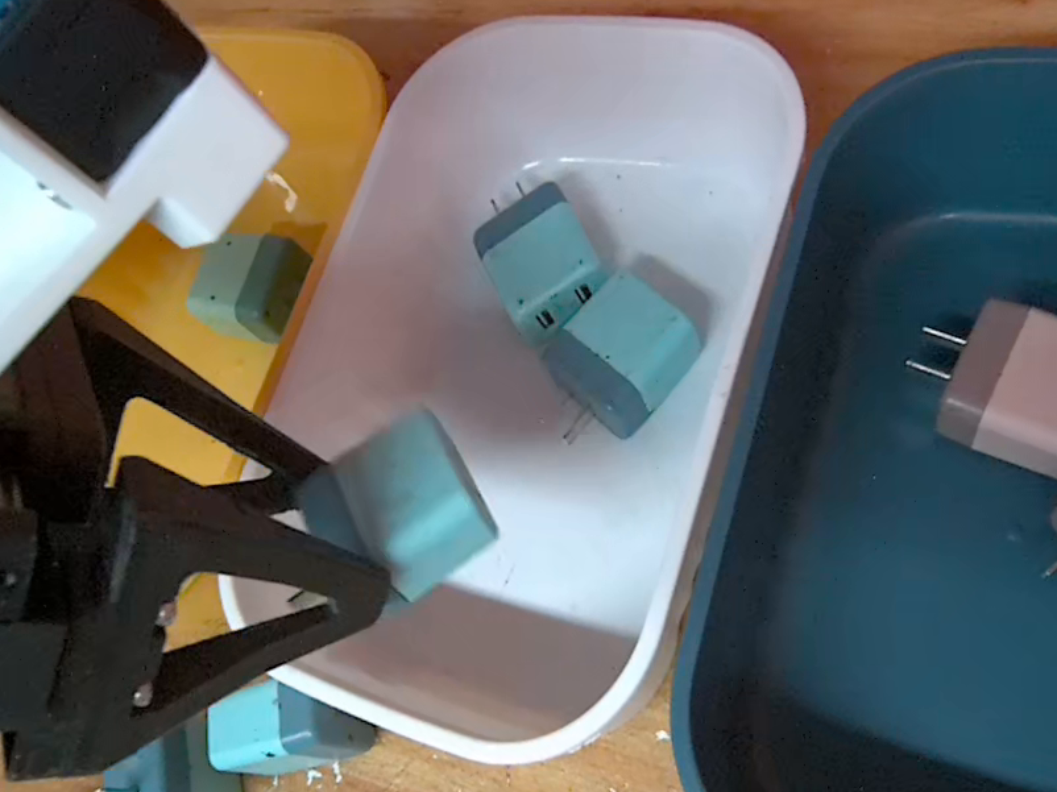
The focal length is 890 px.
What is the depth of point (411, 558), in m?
0.231
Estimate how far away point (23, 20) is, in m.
0.146
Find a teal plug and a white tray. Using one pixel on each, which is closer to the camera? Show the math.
Teal plug: pixel (622, 355), depth ≈ 32.5 cm
White tray: pixel (649, 113), depth ≈ 36.0 cm
Compare the depths: 32.5 < 36.0
Answer: teal plug
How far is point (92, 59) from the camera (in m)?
0.152
